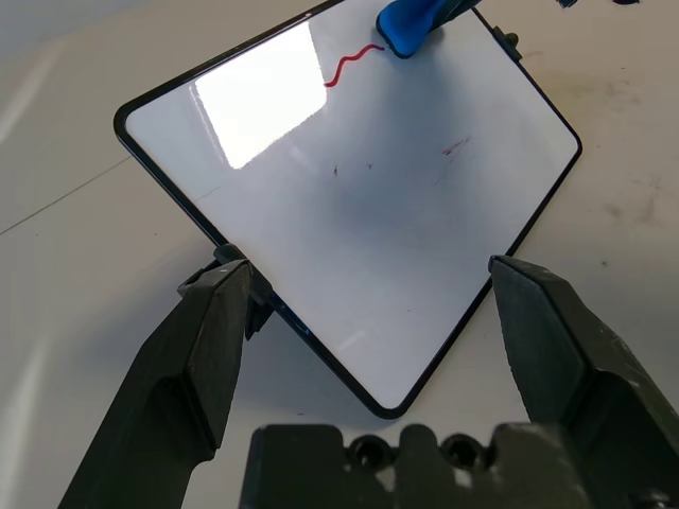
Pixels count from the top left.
What is the distance between the spot at pixel 228,389 and the whiteboard at 349,179, measured point to point? In inches, please.
6.5
camera to the spot at pixel 47,256 longer than camera to the whiteboard at 349,179?
Yep
How far does the spot at pixel 174,246 lie from the point of view of this shot? In inches, please.
11.5
Between the spot at pixel 219,190 and the spot at pixel 284,225, how far is it? In inches, please.
1.5
By what amount is the spot at pixel 31,202 deeper than the spot at pixel 219,190? In inches, please.
5.5
Of the spot at pixel 284,225 and the spot at pixel 228,389, which is a longer way from the camera?
spot at pixel 284,225
What distance separates the spot at pixel 463,310 from the camera? In inches, please.
9.8
